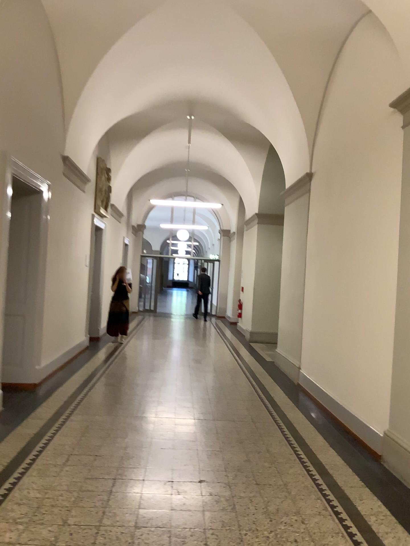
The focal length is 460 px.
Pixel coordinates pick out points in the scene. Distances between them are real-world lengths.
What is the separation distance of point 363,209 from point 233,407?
8.24 feet

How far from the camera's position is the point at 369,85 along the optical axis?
4461 mm

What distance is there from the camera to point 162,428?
4.22 metres

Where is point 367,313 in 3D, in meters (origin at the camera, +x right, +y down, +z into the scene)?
(1.53, 0.40, 4.32)

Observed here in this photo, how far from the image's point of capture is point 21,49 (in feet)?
14.8

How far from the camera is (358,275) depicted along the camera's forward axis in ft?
15.1

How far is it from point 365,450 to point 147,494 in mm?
2086

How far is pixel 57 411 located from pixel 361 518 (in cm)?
295

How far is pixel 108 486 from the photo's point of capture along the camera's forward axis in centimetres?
306

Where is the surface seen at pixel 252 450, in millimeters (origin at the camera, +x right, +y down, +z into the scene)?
(389, 1510, 3842)

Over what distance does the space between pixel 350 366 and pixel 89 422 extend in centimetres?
263

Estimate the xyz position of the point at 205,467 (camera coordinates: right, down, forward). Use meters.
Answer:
(-0.01, 1.49, 3.45)

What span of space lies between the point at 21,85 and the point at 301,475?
4343 mm

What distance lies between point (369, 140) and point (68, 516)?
158 inches

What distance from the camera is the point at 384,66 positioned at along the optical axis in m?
4.16

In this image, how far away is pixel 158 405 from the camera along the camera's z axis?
4.92m

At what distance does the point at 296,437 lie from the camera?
419cm

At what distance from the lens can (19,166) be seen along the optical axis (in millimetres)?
4527
